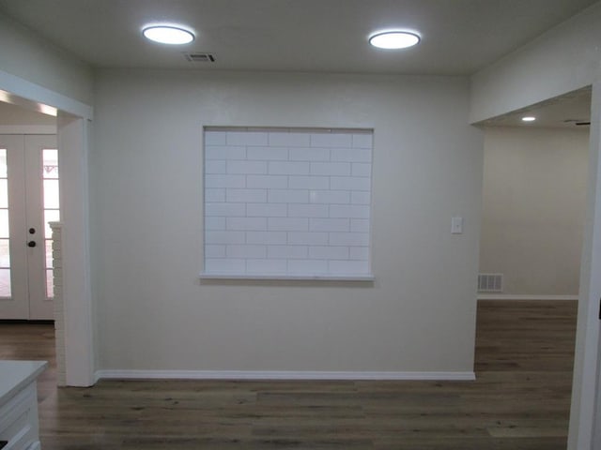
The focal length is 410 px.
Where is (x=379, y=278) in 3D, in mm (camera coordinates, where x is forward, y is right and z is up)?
(3201, 625, -425)

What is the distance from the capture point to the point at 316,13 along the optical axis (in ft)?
6.55

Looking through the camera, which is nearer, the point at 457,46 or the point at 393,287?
the point at 457,46

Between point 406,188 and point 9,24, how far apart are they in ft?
8.72

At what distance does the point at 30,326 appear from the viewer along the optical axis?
4477 mm

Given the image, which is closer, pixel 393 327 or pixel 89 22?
pixel 89 22

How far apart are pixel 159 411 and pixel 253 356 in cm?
78

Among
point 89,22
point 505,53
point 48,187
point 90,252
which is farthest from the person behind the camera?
point 48,187

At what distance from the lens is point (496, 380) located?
332 cm

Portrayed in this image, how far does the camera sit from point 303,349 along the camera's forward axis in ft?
10.6

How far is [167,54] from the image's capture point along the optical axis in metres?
2.67

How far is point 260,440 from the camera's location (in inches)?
98.0

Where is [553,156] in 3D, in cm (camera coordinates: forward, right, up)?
(564, 351, 96)

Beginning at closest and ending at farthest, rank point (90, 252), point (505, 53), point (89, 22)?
point (89, 22) → point (505, 53) → point (90, 252)

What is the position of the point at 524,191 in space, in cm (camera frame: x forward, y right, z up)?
(567, 312, 46)

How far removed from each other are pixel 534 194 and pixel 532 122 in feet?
3.40

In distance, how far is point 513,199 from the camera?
566cm

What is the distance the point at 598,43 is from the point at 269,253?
2373 millimetres

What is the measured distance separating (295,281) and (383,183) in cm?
103

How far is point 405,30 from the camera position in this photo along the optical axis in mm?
2188

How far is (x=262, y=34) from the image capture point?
229 centimetres

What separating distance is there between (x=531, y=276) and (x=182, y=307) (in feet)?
16.2
